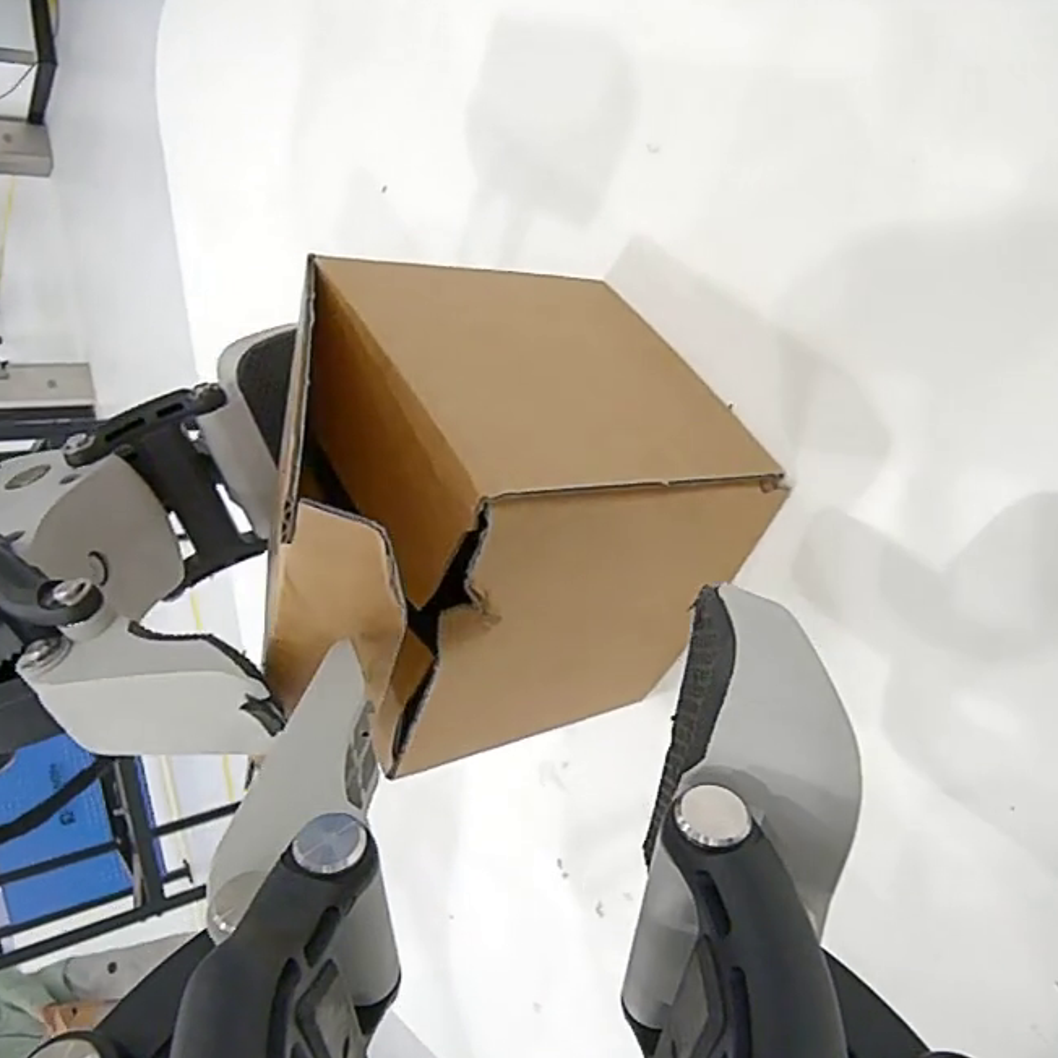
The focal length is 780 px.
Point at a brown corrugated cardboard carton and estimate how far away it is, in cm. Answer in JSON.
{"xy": [516, 489], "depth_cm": 12.7}
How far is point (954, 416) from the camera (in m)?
0.138
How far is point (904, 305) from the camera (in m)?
0.142
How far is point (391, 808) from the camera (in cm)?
39.4
